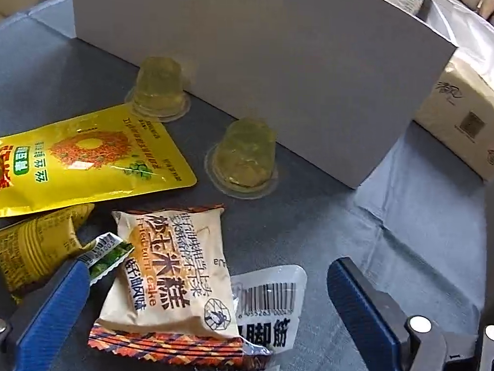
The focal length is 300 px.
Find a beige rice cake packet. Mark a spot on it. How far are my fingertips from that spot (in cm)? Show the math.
Where the fingertips would meet: pixel (208, 260), depth: about 12.9 cm
Beige rice cake packet: pixel (170, 274), depth: about 11.6 cm
Forward = object depth - fingertip depth = 11.6 - 12.9 = -1.3 cm
Right of the fingertips: about -1.5 cm
Down from the fingertips: about 0.3 cm
Total distance = sqrt(forward^2 + right^2 + down^2) = sqrt((-1.3)^2 + (-1.5)^2 + 0.3^2) = 2.0 cm
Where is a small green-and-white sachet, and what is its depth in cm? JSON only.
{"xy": [104, 257], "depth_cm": 11.4}
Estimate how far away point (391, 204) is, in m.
0.187
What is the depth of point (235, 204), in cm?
17.1
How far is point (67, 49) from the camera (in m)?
0.243
